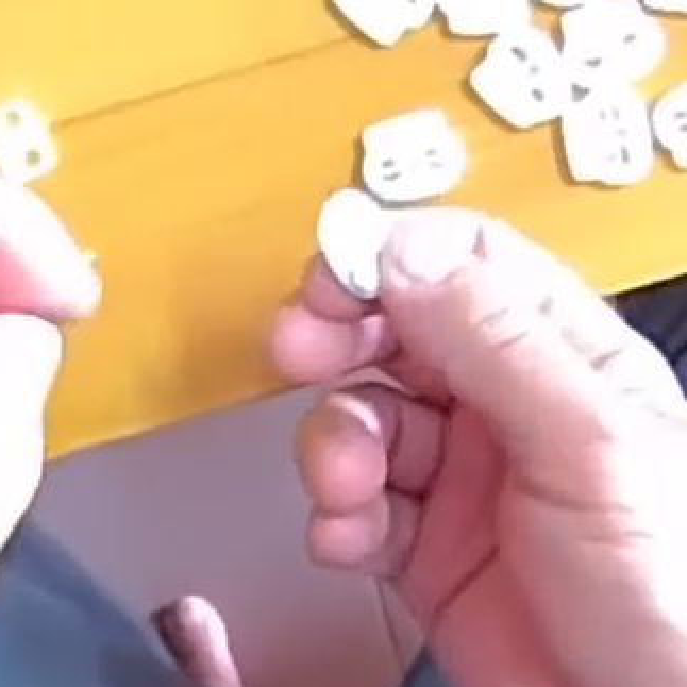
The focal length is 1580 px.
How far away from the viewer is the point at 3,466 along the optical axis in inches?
10.38

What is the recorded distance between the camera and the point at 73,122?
374 mm

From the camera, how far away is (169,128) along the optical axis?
37.2 cm

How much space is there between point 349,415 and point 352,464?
15 millimetres

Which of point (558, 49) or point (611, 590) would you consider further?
point (558, 49)

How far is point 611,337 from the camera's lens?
0.324m

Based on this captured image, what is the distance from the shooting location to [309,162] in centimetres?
36.6

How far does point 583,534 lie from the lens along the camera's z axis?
28.6cm

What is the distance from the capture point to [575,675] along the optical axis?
0.971 ft

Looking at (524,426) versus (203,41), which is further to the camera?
(203,41)

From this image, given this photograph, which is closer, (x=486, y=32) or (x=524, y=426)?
(x=524, y=426)

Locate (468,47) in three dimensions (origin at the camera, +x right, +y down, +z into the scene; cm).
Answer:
(2.9, -6.9, 36.3)

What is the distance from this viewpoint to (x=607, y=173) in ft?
1.173

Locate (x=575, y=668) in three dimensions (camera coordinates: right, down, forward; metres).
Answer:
(0.043, 0.060, 0.296)

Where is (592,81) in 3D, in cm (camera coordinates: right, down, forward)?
(5.7, -6.0, 35.8)

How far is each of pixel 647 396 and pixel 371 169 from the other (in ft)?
0.295

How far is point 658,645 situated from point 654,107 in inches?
5.17

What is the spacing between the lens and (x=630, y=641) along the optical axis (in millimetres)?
287

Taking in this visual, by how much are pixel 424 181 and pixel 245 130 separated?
4.4 centimetres

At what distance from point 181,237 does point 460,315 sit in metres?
0.095

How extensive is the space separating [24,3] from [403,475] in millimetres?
144
